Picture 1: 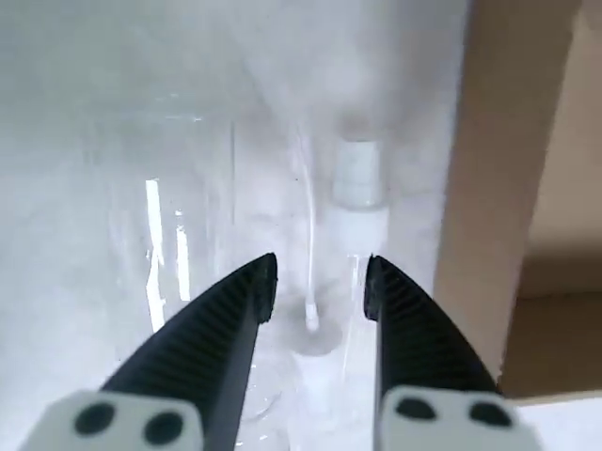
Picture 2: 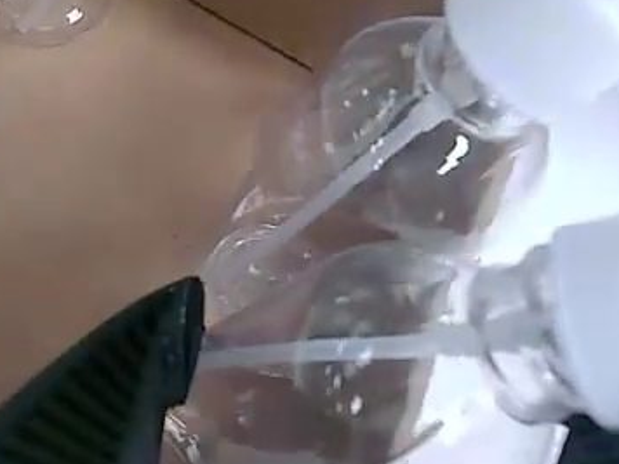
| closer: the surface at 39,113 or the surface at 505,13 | The surface at 505,13 |
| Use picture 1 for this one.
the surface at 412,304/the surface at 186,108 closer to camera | The surface at 412,304 |
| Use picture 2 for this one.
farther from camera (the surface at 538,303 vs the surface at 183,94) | The surface at 183,94 |
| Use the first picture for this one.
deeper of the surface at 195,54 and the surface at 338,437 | The surface at 338,437 |
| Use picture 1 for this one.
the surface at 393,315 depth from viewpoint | 10.9 cm |
